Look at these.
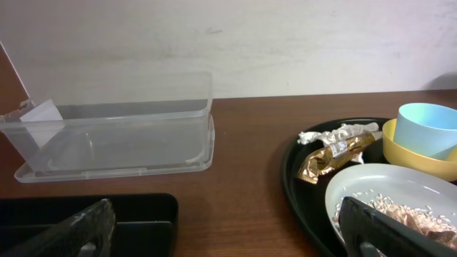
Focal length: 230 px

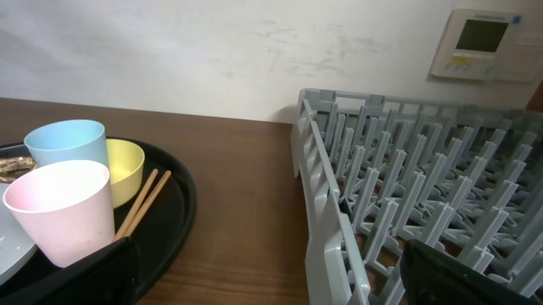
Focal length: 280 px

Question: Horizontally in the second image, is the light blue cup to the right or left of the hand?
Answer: Left.

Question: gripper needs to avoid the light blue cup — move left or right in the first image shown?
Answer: Left.

